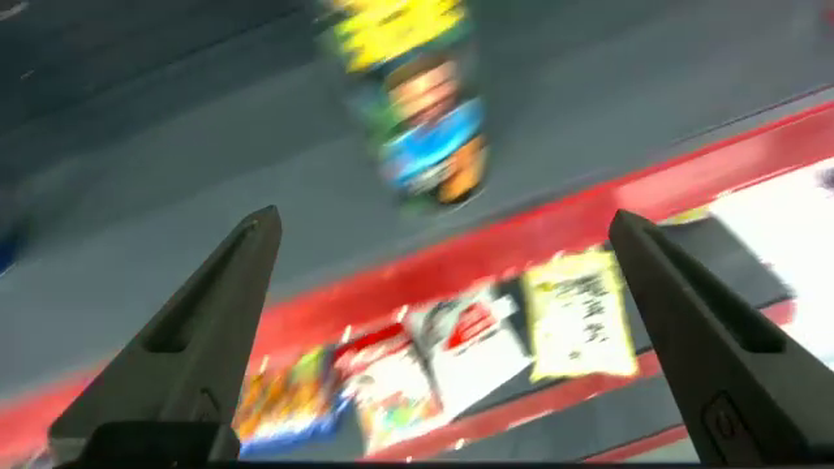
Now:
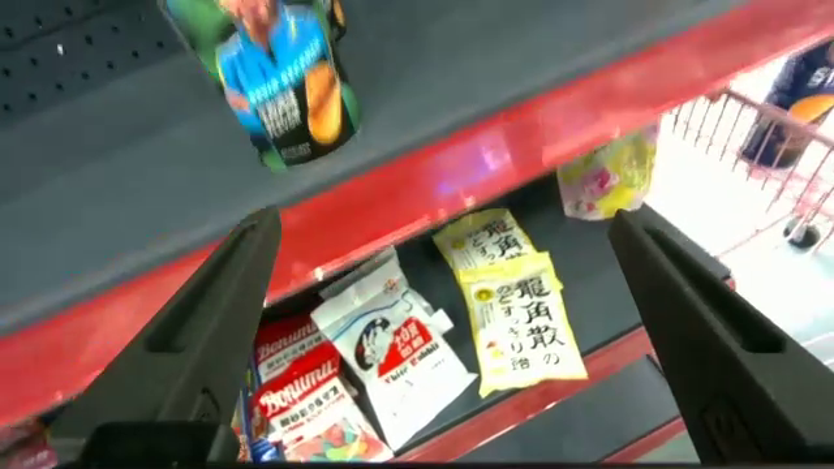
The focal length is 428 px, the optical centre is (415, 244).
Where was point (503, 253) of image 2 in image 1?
hidden
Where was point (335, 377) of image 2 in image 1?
[406, 347]
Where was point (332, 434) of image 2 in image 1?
[398, 399]
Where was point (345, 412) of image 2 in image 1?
[411, 380]
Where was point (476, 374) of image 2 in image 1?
[533, 358]
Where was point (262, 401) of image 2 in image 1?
[342, 360]
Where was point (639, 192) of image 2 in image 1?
[709, 201]
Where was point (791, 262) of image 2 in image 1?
out of view
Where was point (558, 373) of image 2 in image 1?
[607, 366]
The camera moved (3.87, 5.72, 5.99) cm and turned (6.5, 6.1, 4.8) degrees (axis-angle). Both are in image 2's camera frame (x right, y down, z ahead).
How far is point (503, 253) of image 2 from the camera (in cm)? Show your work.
Match in image 1: hidden, so can't triangulate
Depth ≈ 65.2 cm
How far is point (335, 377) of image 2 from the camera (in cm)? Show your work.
Match in image 1: (406, 347)
Lens distortion: small
With the camera's turn undone = (406, 347) rotated by (-6.5, -6.1, -4.8) degrees = (370, 403)
Shift in x = 370 - 335 = 35 px
Pixels from centre = 370 - 415 = -45 px
Depth = (focal length * move right - pixels from centre * move ahead) / shift = (428 * 3.87 - (-45) * 5.99) / 35 = (1656.36 - (-269.55)) / 35 = 1925.91 / 35 = 55.0 cm
